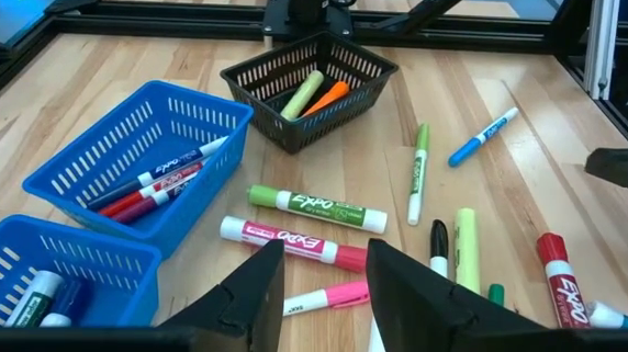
What is the distance between the camera and the green marker?

Maybe 11.7 inches.

Is the gripper pointing at the green marker tightly enough, meaning within 0.92 inches?

no

